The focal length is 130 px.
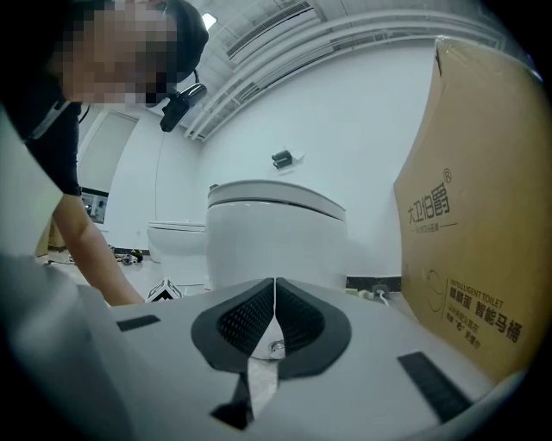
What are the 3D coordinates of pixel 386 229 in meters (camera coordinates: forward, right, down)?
(0.639, 0.656, 0.074)

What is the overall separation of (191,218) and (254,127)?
76.31 inches

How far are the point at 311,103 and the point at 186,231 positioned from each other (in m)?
1.59

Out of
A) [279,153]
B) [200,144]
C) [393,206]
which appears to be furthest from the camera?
[200,144]

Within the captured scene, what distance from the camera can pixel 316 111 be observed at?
3.296ft

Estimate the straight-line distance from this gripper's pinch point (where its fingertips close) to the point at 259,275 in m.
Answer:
0.16

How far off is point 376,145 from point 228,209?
102.3cm

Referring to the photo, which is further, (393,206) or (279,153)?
(279,153)

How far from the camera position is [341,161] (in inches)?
33.38

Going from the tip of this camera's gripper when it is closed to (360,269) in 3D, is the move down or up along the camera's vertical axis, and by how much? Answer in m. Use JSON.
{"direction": "down", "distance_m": 0.271}

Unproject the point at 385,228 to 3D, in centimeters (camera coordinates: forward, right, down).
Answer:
(64.7, 64.9, 6.9)

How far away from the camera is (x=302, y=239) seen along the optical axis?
302mm

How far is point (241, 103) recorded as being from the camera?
1718 mm

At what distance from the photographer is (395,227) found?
1.998ft

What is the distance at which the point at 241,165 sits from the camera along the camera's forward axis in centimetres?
150.5

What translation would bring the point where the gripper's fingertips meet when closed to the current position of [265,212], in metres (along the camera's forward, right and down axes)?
(0.162, -0.017, -0.063)

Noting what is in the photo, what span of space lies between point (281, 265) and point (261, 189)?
0.17m

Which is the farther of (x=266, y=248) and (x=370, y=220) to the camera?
(x=370, y=220)

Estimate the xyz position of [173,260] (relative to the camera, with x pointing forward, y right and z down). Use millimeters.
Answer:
(752, -725, 306)

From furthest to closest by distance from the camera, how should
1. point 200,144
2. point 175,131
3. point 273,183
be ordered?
point 200,144 > point 175,131 > point 273,183

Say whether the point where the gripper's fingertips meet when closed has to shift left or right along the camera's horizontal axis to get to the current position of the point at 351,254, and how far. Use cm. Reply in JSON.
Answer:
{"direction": "right", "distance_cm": 48.1}

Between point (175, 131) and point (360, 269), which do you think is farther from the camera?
point (175, 131)

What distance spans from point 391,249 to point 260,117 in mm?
1950

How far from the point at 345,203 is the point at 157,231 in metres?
1.25

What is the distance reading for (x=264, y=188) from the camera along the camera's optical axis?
10.68 inches

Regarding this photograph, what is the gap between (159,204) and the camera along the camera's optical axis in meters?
1.83

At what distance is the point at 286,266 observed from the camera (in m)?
0.27
